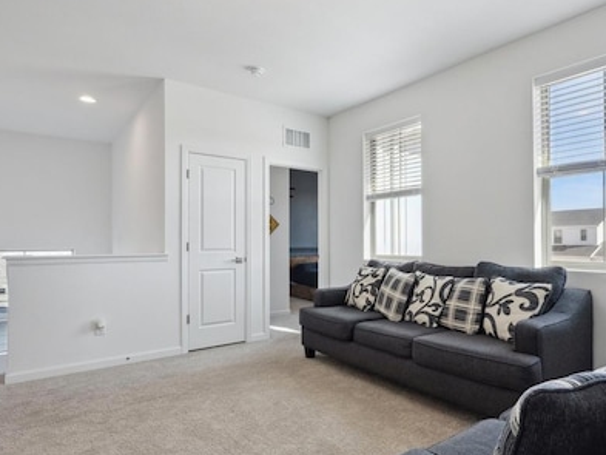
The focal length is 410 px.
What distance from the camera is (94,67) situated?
403 centimetres

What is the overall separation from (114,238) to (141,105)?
8.09 ft

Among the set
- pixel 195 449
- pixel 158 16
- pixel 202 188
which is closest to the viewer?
pixel 195 449

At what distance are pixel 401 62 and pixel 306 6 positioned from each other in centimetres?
118

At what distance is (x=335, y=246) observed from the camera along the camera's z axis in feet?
17.2

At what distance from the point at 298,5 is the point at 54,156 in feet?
18.0

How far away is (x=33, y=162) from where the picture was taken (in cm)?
666

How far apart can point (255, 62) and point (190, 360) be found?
9.25ft

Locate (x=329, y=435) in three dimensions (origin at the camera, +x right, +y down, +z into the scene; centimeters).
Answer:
(17, 119, 236)

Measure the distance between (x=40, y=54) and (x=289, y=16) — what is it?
2283mm

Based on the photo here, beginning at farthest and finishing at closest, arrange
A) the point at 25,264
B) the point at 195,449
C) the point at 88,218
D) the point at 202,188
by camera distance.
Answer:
the point at 88,218 → the point at 202,188 → the point at 25,264 → the point at 195,449

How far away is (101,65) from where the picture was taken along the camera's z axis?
157 inches

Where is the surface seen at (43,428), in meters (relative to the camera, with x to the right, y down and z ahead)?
(-1.54, 1.22, 2.76)

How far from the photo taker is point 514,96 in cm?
309

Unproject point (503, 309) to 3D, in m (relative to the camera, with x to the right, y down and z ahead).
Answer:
(1.34, 0.54, 2.56)

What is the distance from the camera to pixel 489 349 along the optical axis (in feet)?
7.64

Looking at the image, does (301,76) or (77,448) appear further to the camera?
(301,76)

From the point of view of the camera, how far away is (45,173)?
673cm

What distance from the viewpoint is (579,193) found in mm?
2745

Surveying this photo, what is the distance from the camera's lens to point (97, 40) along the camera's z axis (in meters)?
3.49

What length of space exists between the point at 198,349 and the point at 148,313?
0.62 m

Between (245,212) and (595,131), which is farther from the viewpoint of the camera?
(245,212)

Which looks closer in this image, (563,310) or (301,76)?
(563,310)
